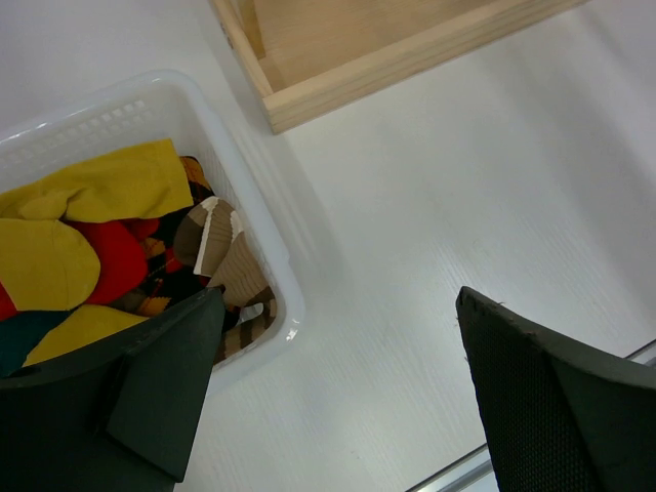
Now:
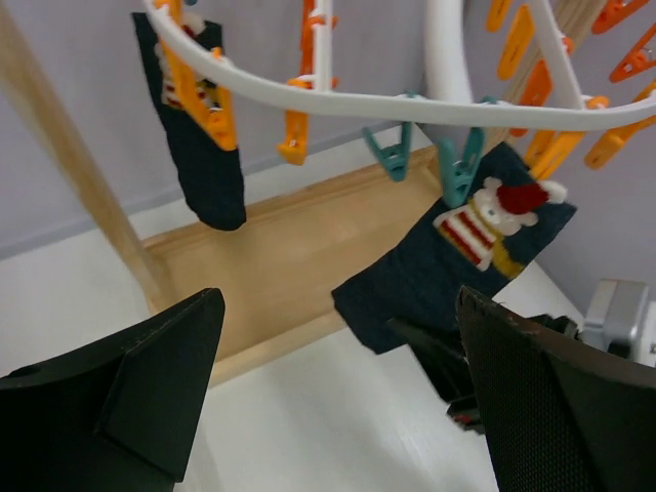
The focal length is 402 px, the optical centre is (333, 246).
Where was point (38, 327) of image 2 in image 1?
[88, 60]
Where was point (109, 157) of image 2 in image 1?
out of view
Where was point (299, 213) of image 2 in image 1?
out of view
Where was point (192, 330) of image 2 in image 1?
on the gripper
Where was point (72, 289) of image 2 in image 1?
[119, 16]
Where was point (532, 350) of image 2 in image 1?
on the gripper
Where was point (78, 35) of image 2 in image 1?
out of view
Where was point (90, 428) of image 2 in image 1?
on the gripper
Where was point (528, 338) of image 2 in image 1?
on the gripper
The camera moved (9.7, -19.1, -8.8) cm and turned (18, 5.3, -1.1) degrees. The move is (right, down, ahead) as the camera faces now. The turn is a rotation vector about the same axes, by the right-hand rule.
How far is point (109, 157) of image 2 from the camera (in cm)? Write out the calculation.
Same point in image 1: out of view, so can't triangulate
Estimated depth ≈ 60.4 cm
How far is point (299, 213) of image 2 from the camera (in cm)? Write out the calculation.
Same point in image 1: out of view, so can't triangulate
Estimated depth ≈ 70.5 cm
